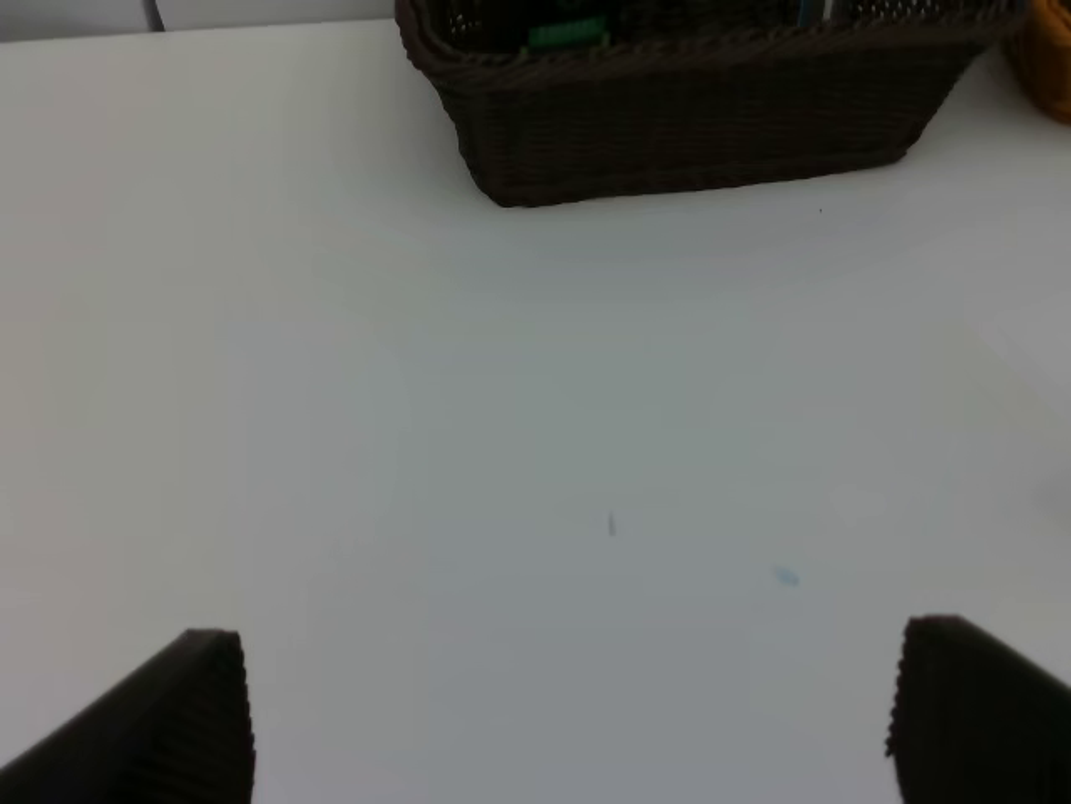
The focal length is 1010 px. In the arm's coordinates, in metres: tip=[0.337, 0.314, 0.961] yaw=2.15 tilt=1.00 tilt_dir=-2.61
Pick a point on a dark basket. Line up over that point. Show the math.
Dark basket: pixel (712, 92)
Spot straight below the gripper: below the picture
Error right in the picture ~ 0.091 m
Error up in the picture ~ 0.348 m
Picture right, in the arm's axes = (cos(yaw), sin(yaw)) = (cos(2.15), sin(2.15)) = (-0.547, 0.837)
Picture up, in the arm's axes = (-sin(yaw), cos(yaw)) = (-0.837, -0.547)
Move = error right * picture right + error up * picture up = 0.091 * (-0.547, 0.837) + 0.348 * (-0.837, -0.547) = (-0.341, -0.114) m
Target = tip + move = (0.337, 0.314) + (-0.341, -0.114) = (-0.004, 0.200) m
Length of the move = sqrt((-0.341)**2 + (-0.114)**2) = 0.360 m
Lined up already (within 0.02 m)? 0.360 >= 0.02, so no
